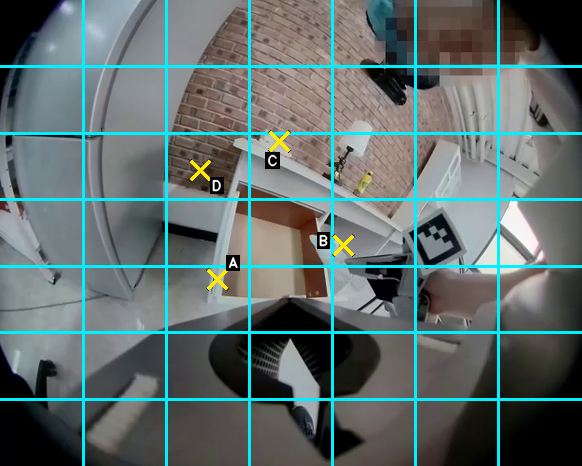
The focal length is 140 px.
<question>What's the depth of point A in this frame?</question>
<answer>~24.5 cm</answer>
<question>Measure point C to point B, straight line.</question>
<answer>~82.8 cm</answer>
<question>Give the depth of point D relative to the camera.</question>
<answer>~70.9 cm</answer>
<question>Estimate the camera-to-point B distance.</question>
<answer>~102.4 cm</answer>
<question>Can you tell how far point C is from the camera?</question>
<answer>~70.9 cm</answer>
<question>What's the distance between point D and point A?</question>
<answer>~76.3 cm</answer>
